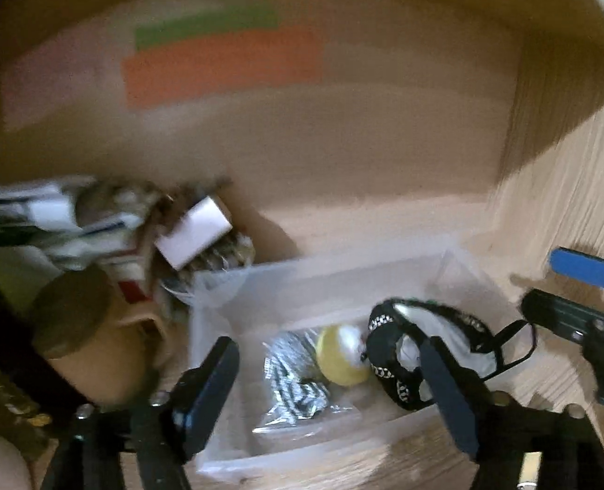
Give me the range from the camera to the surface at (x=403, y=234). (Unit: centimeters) 42.0 cm.
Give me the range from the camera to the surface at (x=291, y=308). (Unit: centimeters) 27.8 cm.
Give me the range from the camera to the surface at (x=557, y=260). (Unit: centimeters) 13.9 cm.
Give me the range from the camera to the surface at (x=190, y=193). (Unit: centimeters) 26.4 cm.
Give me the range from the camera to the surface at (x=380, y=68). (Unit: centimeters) 27.3 cm.
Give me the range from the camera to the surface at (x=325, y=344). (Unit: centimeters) 19.6 cm.
